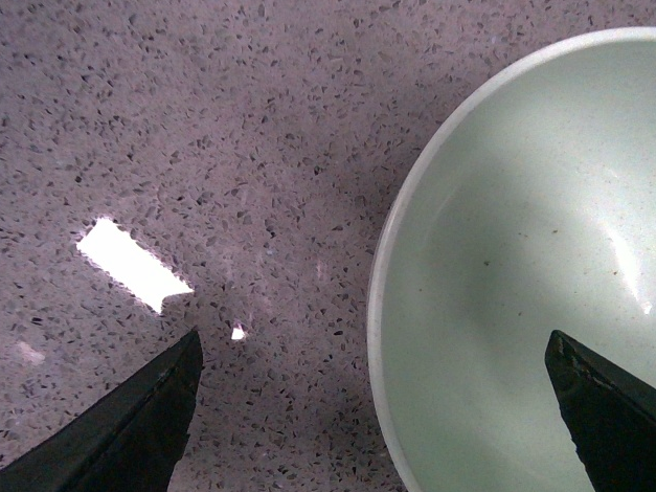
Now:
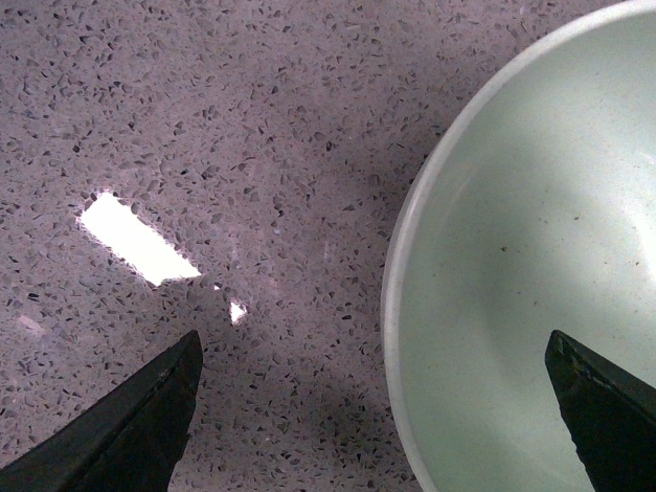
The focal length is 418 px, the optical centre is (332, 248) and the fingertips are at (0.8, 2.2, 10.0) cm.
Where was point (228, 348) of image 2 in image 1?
[224, 365]
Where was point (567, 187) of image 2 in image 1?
[544, 203]
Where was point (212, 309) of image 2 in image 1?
[209, 328]
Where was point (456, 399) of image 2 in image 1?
[444, 409]
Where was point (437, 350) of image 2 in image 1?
[425, 362]
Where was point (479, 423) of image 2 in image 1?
[468, 434]
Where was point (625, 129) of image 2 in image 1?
[593, 147]
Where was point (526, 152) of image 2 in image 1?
[502, 170]
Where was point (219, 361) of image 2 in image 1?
[216, 379]
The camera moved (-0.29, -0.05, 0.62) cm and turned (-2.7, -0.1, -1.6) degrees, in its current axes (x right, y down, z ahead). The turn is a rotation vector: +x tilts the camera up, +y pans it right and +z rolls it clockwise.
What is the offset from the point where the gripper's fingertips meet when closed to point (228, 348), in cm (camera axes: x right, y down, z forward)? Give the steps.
Same point in image 1: (224, 365)
Lens distortion: small
Corrected for the turn = (224, 365) rotated by (2.7, 0.1, 1.6) degrees = (223, 341)
Parallax in y = 341 - 348 = -7 px, too small to triangulate
Depth ≈ 12.6 cm
Right of the camera = (x - centre x) · depth / focal length = (228 - 332) · 12.6 / 418 = -3.1 cm
Down from the camera = (y - centre y) · depth / focal length = (348 - 248) · 12.6 / 418 = 3.0 cm
Offset = (right, down, depth) - fingertips = (-3.1, 3.0, 12.6) - (0.8, 2.2, 10.0) = (-3.9, 0.8, 2.6) cm
Between the fingers? no
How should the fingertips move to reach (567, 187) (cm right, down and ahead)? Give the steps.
Same point in image 1: (544, 203)
Lens distortion: small
Corrected for the turn = (544, 203) rotated by (2.7, 0.1, 1.6) degrees = (548, 189)
Parallax in x = 548 - 567 = -19 px
Pixels from centre = 548 - 332 = 216 px
Depth = (focal length · move right - pixels from centre · move ahead) / parallax = (418 · (-0.29) - 216 · 0.62) / (-19) = (-121.22 - 133.92) / (-19) = -255.14 / (-19) = 13.4 cm
Right of the camera = (x - centre x) · depth / focal length = (567 - 332) · 13.4 / 418 = 7.5 cm
Down from the camera = (y - centre y) · depth / focal length = (187 - 248) · 13.4 / 418 = -2.0 cm
Offset = (right, down, depth) - fingertips = (7.5, -2.0, 13.4) - (0.8, 2.2, 10.0) = (6.7, -4.2, 3.4) cm
Between the fingers? no
